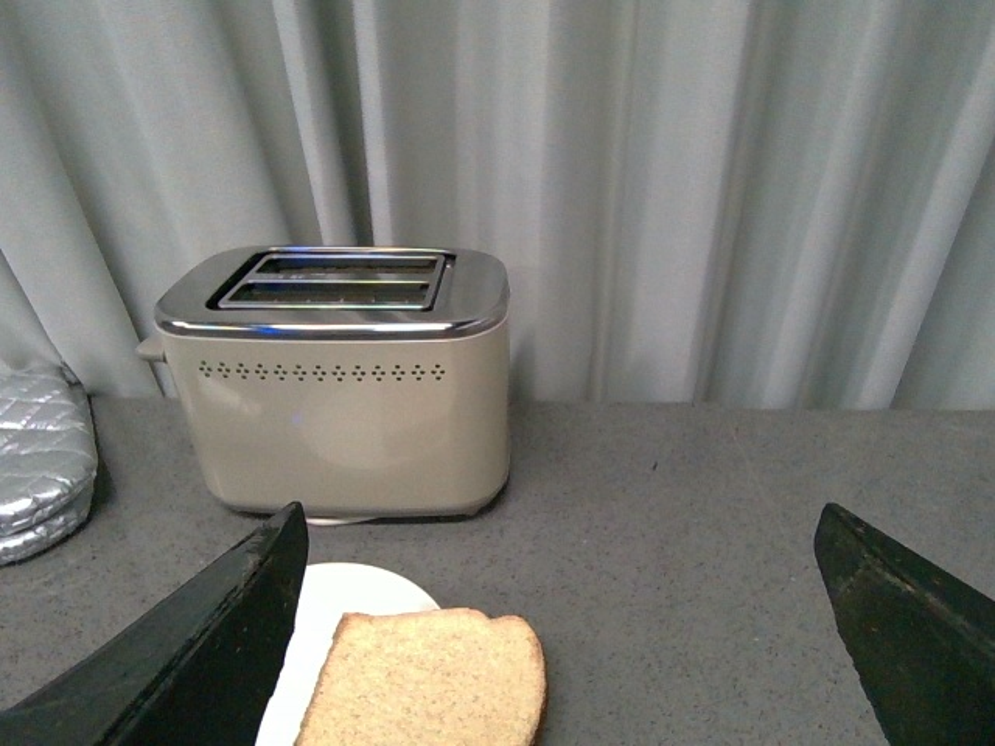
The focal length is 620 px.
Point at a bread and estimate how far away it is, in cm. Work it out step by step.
Position in the image: (451, 676)
Edge pixels: (319, 677), (544, 677)
Span in the image = 544 − 319 = 225 px
Actual span ≈ 13.5 cm
Depth = focal length × actual span ÷ span in the image = 620 × 13.5 ÷ 225 = 37.2 cm
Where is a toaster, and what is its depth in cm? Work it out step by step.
Position in the image: (339, 373)
Edge pixels: (176, 383), (507, 383)
Span in the image = 507 − 176 = 331 px
Actual span ≈ 23.4 cm
Depth = focal length × actual span ÷ span in the image = 620 × 23.4 ÷ 331 = 43.8 cm
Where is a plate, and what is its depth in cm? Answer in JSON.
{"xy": [336, 589], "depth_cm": 43.3}
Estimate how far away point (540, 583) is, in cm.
44.9
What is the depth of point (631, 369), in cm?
67.8
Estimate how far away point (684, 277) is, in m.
0.59
